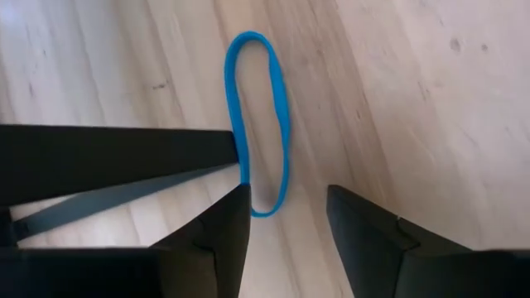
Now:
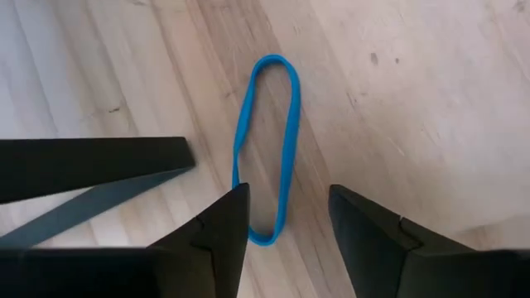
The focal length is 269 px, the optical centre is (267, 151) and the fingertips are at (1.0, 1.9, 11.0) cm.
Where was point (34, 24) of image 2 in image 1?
out of view
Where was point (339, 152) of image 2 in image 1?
[402, 148]
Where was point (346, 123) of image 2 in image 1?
[415, 116]
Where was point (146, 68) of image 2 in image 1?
[194, 44]
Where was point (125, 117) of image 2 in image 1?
[170, 96]
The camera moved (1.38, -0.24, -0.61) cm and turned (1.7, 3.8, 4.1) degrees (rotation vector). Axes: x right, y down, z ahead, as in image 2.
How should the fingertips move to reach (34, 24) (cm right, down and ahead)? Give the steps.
Same point in image 1: out of view, so can't triangulate
Estimated depth ≈ 15.7 cm
Right of the camera ≈ -13.8 cm
Down from the camera ≈ -7.5 cm
From the fingertips = (right, down, depth) - fingertips = (-13.8, -7.5, 15.7) - (1.0, 1.9, 11.0) = (-14.8, -9.4, 4.7) cm
Between the fingers? no
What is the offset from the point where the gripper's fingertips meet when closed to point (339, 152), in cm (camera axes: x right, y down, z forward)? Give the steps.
Same point in image 1: (402, 148)
Lens distortion: small
With the camera's turn undone = (402, 148) rotated by (-1.7, -3.8, -4.1) degrees = (380, 147)
Disparity in x = 380 - 339 = 41 px
Pixels from centre = 380 - 267 = 113 px
Depth = (focal length * move right - pixels from centre * move ahead) / disparity = (269 * 1.38 - 113 * (-0.61)) / 41 = (371.22 - (-68.93)) / 41 = 440.15 / 41 = 10.7 cm
Right of the camera = (x - centre x) * depth / focal length = (339 - 267) * 10.7 / 269 = 2.9 cm
Down from the camera = (y - centre y) * depth / focal length = (152 - 151) * 10.7 / 269 = 0.0 cm
From the fingertips = (right, down, depth) - fingertips = (2.9, 0.0, 10.7) - (1.0, 1.9, 11.0) = (1.9, -1.9, -0.3) cm
Between the fingers? no
